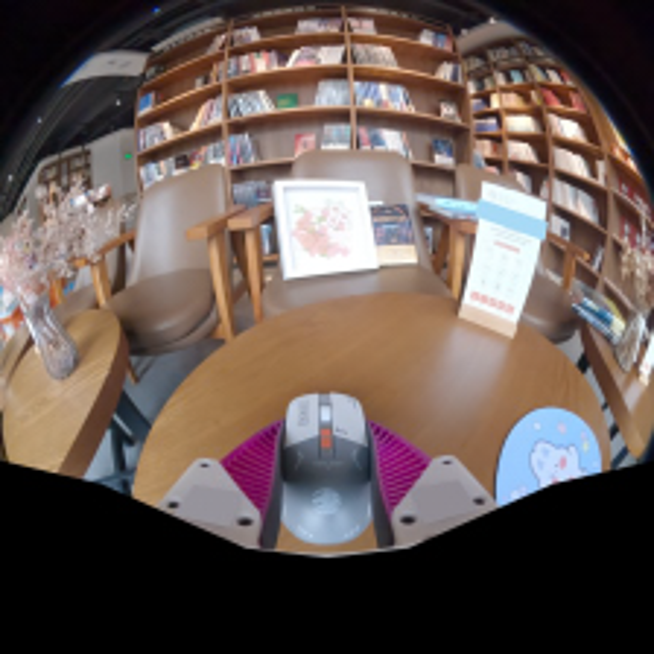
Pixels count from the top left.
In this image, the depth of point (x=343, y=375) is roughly 11.2 inches.
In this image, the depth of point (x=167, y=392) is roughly 35.8 inches.
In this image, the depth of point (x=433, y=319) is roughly 14.6 inches.
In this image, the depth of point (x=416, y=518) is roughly 2.4 inches.
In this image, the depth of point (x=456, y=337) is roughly 13.1 inches.
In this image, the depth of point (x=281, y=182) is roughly 24.7 inches.
